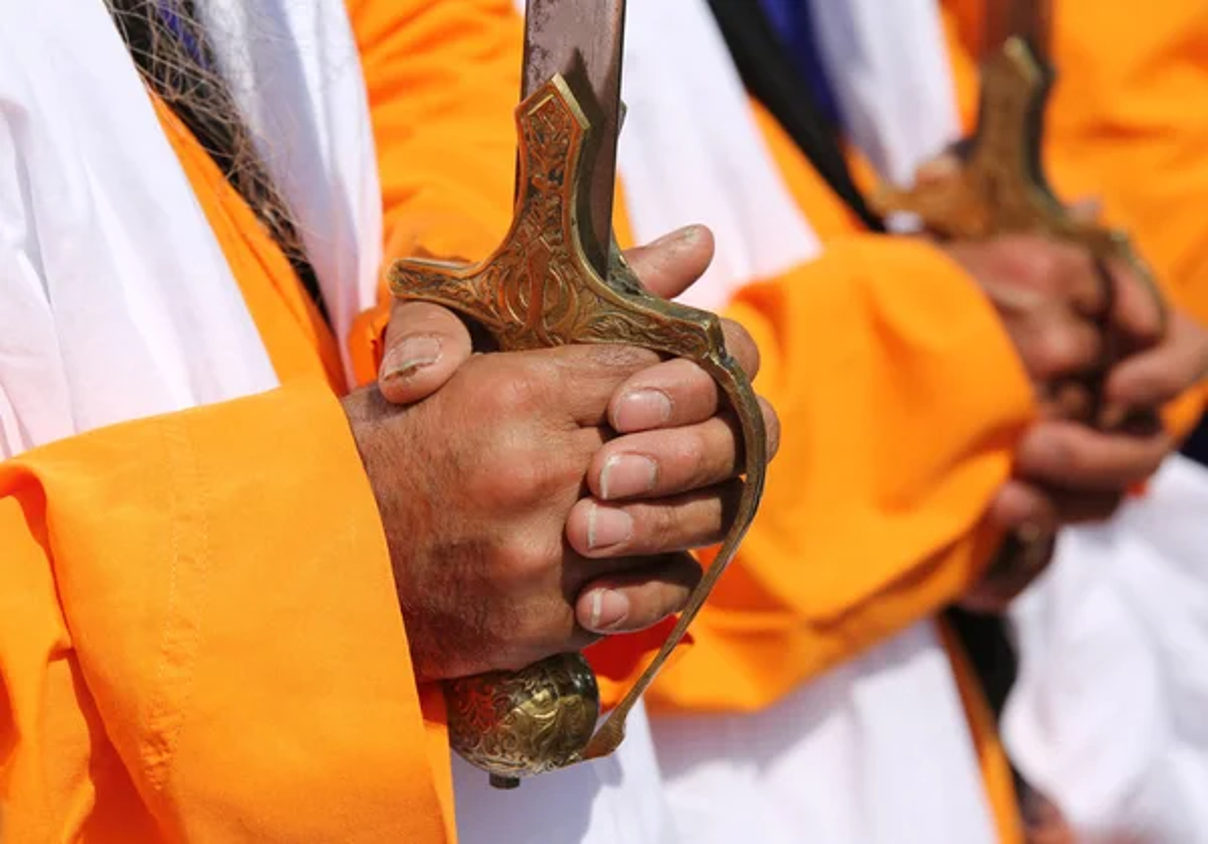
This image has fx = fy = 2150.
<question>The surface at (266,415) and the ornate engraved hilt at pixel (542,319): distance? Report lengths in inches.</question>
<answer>3.0</answer>
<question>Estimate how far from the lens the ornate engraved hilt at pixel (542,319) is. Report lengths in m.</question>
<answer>0.565</answer>
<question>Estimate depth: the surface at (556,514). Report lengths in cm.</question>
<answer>55.6</answer>
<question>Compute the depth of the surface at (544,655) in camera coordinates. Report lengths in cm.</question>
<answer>56.8</answer>
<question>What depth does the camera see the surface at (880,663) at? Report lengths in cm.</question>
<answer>81.4</answer>
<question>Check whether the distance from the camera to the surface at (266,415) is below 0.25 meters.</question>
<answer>no</answer>
